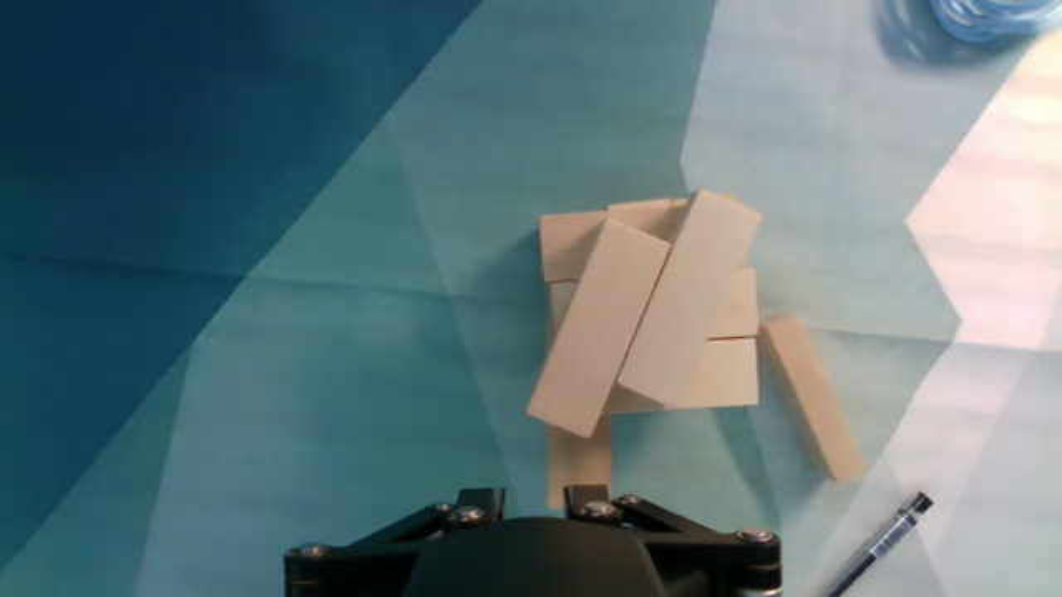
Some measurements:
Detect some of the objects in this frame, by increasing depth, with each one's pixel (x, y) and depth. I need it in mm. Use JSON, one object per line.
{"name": "wooden block", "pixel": [714, 237], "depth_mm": 262}
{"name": "wooden block", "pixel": [584, 359], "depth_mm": 264}
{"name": "wooden block", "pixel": [561, 294], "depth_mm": 277}
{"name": "wooden block", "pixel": [568, 241], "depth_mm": 277}
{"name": "wooden block", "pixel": [737, 317], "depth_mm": 278}
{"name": "wooden block", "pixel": [725, 373], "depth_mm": 279}
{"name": "wooden block", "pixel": [659, 218], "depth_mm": 279}
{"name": "wooden block", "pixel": [571, 458], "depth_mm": 296}
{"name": "wooden block", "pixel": [787, 347], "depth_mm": 329}
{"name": "black pen", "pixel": [910, 513], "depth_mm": 349}

